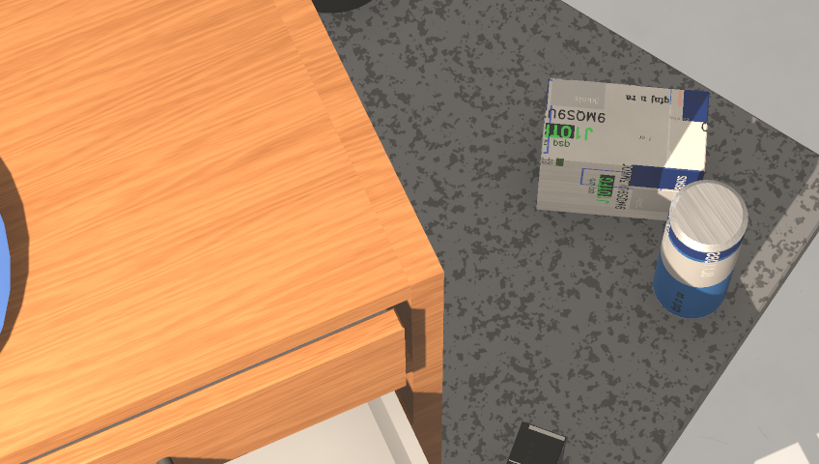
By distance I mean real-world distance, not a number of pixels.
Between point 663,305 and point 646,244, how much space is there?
52 mm

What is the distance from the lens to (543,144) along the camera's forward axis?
5.555 feet

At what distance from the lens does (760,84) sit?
2.527 meters

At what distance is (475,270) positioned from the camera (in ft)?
5.761

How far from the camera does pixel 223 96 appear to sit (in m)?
1.200

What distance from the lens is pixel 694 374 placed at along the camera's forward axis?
172.4 cm

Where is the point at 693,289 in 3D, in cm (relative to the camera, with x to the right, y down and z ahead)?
(19.7, 4.0, 168.3)

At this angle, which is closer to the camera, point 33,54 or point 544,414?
point 33,54

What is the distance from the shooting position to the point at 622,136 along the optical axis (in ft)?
5.559

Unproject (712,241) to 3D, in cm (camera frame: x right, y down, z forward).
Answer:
(20.2, 0.6, 161.8)

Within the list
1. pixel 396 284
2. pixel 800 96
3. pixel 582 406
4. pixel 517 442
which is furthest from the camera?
pixel 800 96

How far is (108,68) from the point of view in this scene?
120.7 cm

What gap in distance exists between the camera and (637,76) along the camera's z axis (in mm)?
1815

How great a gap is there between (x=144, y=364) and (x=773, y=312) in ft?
4.505

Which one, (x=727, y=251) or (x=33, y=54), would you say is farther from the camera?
(x=727, y=251)

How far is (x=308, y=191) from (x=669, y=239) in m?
0.515

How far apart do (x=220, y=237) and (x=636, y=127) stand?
1.927 feet

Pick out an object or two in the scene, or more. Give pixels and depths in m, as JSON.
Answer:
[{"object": "can", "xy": [699, 248], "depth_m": 1.619}]
